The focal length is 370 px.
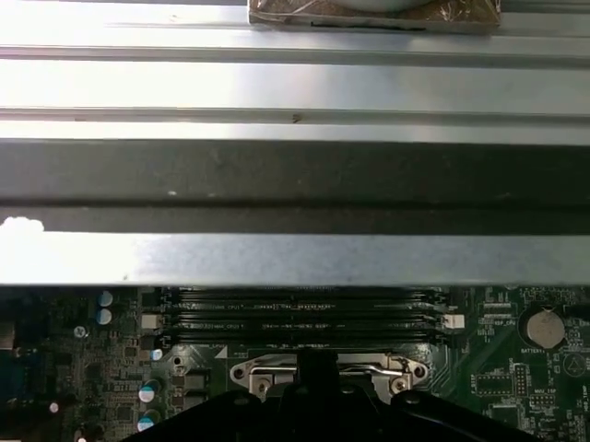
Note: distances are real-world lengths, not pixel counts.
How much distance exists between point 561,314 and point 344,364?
0.399 ft

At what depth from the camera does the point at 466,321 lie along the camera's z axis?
0.19 meters

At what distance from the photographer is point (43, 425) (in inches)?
6.70

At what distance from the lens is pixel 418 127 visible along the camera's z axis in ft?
0.76

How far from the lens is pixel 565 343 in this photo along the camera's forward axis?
0.20m

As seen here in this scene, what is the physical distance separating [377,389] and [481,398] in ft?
0.19

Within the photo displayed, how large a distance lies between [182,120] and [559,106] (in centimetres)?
23.9

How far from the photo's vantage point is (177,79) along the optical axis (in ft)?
0.75

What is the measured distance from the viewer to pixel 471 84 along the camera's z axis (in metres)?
0.23

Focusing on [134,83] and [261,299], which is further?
[134,83]

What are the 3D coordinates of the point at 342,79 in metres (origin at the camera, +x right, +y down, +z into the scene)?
(0.031, -0.092, 0.231)

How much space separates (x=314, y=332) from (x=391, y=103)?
0.15 meters

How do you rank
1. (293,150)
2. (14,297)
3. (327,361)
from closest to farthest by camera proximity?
(293,150), (327,361), (14,297)

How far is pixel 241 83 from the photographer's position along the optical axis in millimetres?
229

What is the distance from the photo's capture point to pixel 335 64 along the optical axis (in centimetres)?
23.2

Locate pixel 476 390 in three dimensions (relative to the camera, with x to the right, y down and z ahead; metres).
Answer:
(0.097, 0.087, 0.191)

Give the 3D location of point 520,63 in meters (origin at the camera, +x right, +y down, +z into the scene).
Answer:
(0.148, -0.105, 0.235)

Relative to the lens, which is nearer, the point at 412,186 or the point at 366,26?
the point at 412,186

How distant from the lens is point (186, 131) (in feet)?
0.74

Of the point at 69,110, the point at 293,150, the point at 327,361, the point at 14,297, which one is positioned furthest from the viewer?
the point at 69,110

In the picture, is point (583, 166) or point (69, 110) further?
point (69, 110)

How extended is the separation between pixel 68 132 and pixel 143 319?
131 mm

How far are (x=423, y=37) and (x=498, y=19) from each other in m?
0.05
